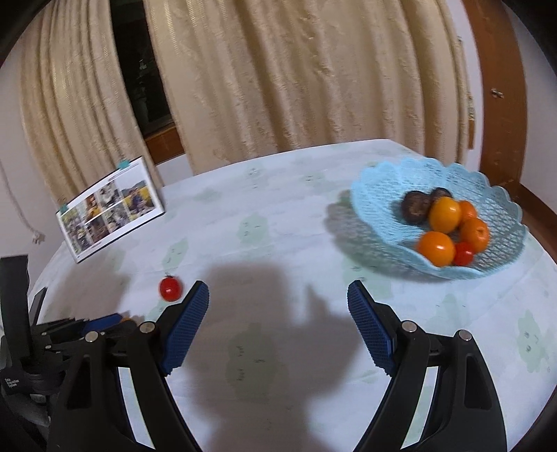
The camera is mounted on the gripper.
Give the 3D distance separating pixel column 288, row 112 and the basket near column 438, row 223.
My estimate is 54.6 centimetres.
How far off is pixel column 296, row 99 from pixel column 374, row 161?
Estimated: 43.2 centimetres.
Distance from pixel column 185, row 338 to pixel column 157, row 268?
Just about 24.4 centimetres.
